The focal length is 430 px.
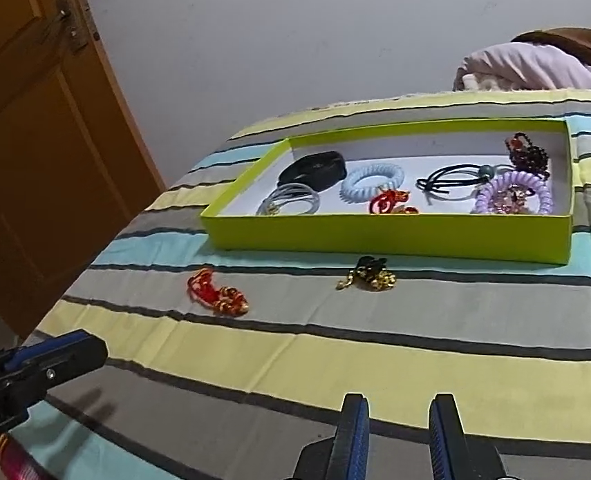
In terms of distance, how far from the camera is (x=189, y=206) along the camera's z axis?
0.478m

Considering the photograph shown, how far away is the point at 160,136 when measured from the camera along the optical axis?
1.459m

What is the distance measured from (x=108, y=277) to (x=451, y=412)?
397 mm

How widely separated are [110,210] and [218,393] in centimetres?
115.9

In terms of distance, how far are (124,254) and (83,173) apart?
0.897 meters

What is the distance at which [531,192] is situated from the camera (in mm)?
253

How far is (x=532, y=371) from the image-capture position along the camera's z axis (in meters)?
0.164

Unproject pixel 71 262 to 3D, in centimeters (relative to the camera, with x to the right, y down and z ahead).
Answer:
(-80.2, 5.0, 136.0)

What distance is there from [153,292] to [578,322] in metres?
0.315

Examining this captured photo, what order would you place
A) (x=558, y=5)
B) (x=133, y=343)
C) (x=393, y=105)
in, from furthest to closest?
1. (x=558, y=5)
2. (x=393, y=105)
3. (x=133, y=343)

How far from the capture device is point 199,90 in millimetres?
1381

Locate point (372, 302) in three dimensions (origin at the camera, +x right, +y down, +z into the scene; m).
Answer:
(0.045, 0.036, 0.242)

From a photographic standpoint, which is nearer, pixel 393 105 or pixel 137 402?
pixel 137 402

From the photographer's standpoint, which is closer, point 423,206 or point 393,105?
point 423,206

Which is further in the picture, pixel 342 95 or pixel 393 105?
pixel 342 95

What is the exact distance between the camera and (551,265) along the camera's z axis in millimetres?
212

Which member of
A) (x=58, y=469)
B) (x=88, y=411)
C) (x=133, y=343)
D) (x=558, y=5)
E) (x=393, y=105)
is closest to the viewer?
(x=58, y=469)

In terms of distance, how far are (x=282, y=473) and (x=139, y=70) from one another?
57.61 inches

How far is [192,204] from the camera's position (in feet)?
1.571

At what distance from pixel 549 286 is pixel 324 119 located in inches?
16.79

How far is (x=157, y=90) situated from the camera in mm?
1373

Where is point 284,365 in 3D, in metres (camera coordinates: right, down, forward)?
(-0.007, 0.068, 0.226)

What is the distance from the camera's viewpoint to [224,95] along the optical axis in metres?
1.392
